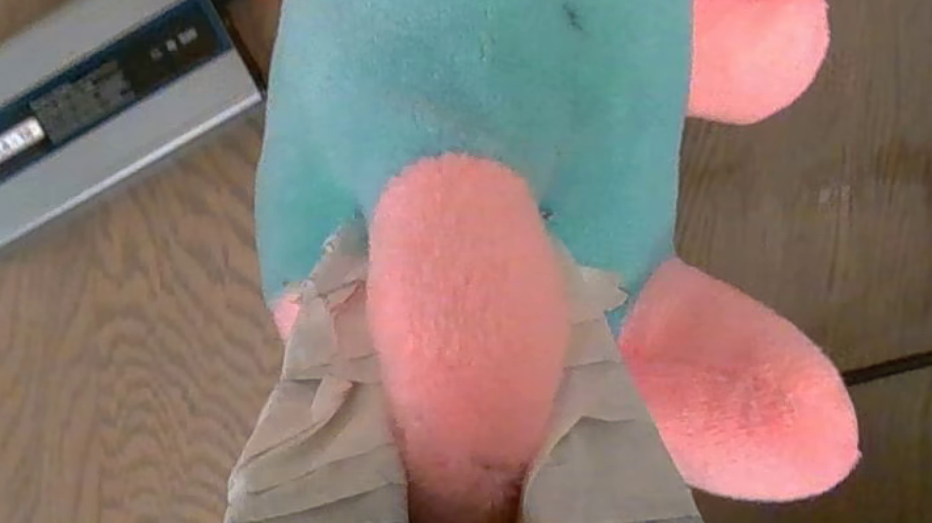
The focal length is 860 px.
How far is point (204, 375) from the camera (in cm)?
57.7
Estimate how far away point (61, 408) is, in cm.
58.6
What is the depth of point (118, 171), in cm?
50.9
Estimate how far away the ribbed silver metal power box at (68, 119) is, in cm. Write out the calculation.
True size ≈ 10.4 cm
Edges: (20, 34), (107, 189)
Size in the image = √((107 − 20)² + (189 − 34)²) = 178 px
Distance from the camera = focal length × true size ÷ size in the image = 860 × 10.4 ÷ 178 = 50.2 cm
